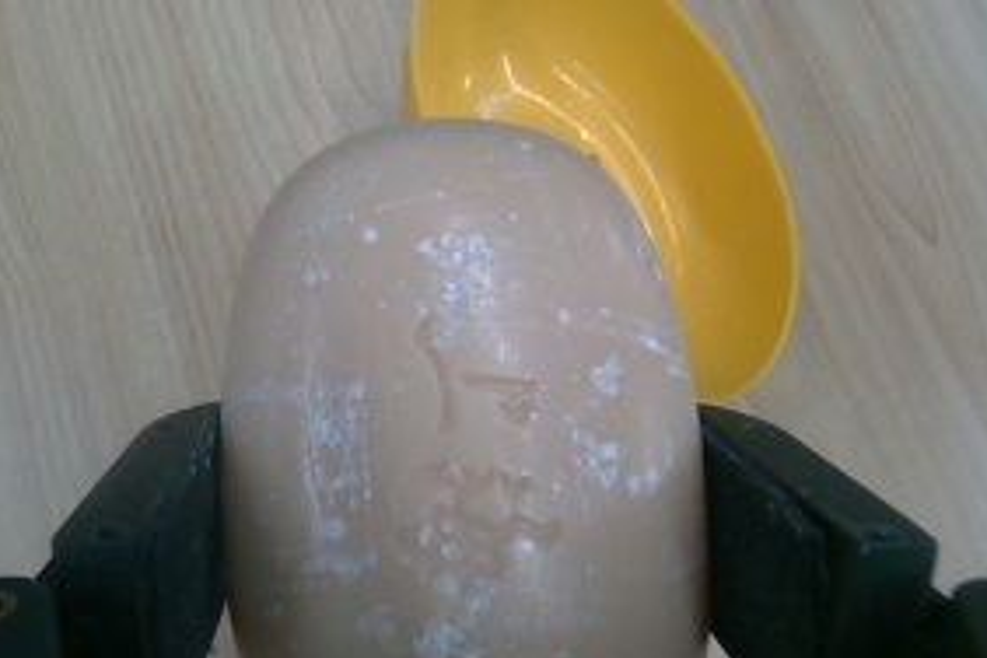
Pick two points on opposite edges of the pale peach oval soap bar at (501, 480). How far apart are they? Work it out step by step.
True size: about 5.2 cm
Edges: (226, 487), (702, 476)
Apparent size = sqrt((702 - 226)^2 + (487 - 476)^2) = 476 px
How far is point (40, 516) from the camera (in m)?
0.21
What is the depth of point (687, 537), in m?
0.08
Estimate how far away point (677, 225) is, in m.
0.19
